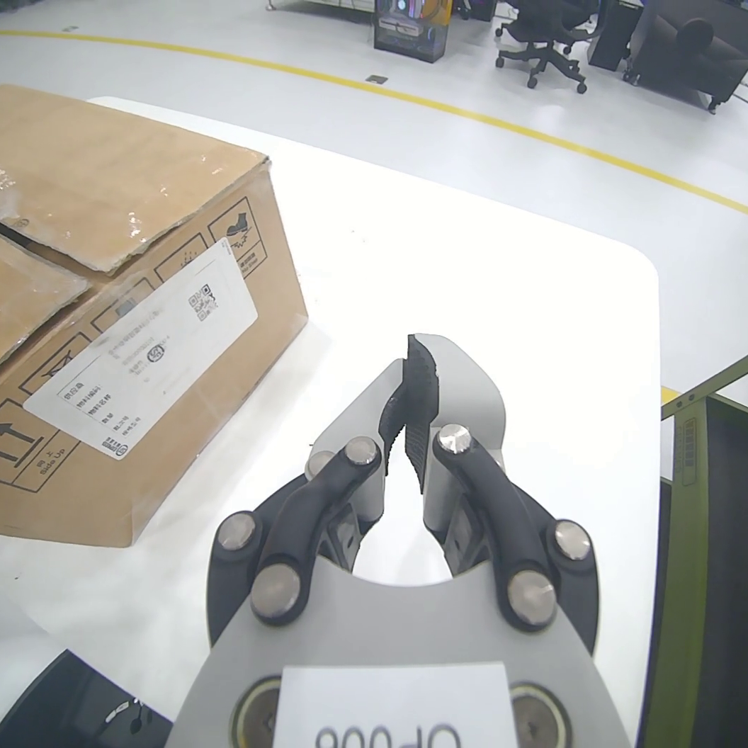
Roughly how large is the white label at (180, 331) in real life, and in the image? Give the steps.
Physical span ≈ 12.7 cm
Opposite edges: (69, 434), (241, 275)
Span in the image = √((241 − 69)² + (434 − 275)²) = 234 px
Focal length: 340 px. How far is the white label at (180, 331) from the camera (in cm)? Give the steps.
Depth = focal length × physical span ÷ span in the image = 340 × 12.7 ÷ 234 = 18.5 cm
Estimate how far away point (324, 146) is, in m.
1.608
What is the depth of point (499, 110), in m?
1.999
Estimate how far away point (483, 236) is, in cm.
42.9
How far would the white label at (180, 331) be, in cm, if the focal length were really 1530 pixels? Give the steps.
Depth = focal length × physical span ÷ span in the image = 1530 × 12.7 ÷ 234 = 83.0 cm
